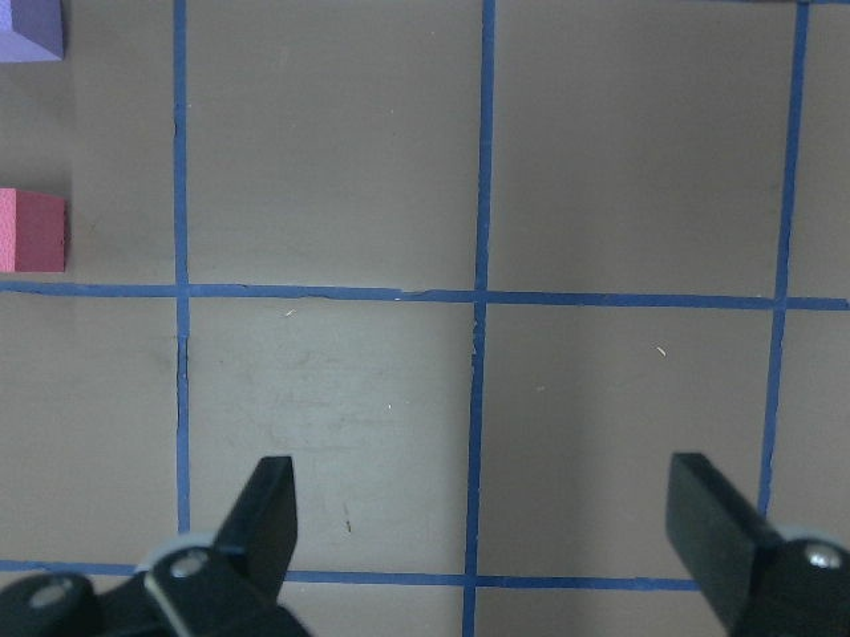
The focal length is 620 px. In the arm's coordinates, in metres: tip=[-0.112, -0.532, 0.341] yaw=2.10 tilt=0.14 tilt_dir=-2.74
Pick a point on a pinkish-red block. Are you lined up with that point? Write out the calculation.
Pinkish-red block: pixel (31, 215)
Going straight down, the gripper lands at: (453, 335)
Error right in the image ≈ -0.311 m
Error up in the image ≈ 0.098 m
Image right, in the arm's axes = (cos(yaw), sin(yaw)) = (cos(2.10), sin(2.10)) = (-0.505, 0.863)
Image up, in the arm's axes = (-sin(yaw), cos(yaw)) = (-0.863, -0.505)
Move = error right × image right + error up × image up = -0.311 × (-0.505, 0.863) + 0.098 × (-0.863, -0.505) = (0.072, -0.318) m
New position = tip + move = (-0.112, -0.532) + (0.072, -0.318) = (-0.040, -0.850) m
Length of the move = √(0.072² + (-0.318)²) = 0.326 m
Lined up (within 0.02 m)? 0.326 ≥ 0.02, so no
